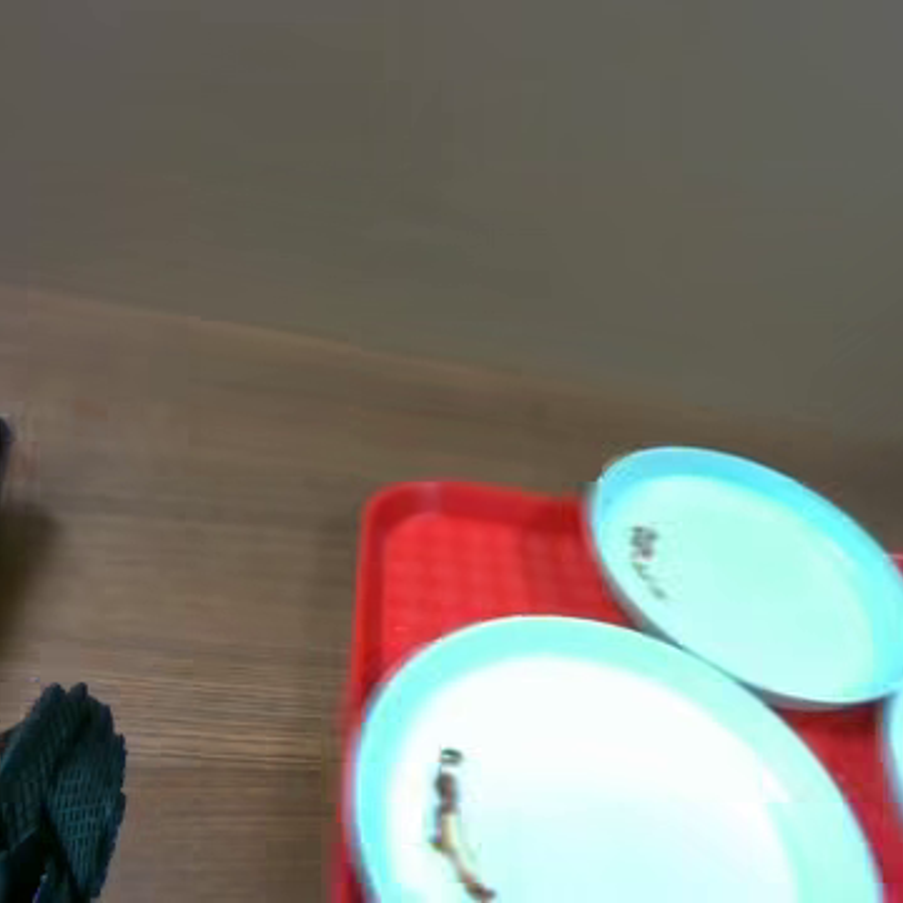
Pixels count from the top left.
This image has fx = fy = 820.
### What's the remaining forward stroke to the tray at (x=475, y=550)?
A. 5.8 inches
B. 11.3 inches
B

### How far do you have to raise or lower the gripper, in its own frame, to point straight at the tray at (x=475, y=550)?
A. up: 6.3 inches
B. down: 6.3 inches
B

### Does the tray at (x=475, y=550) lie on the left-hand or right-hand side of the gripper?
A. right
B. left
B

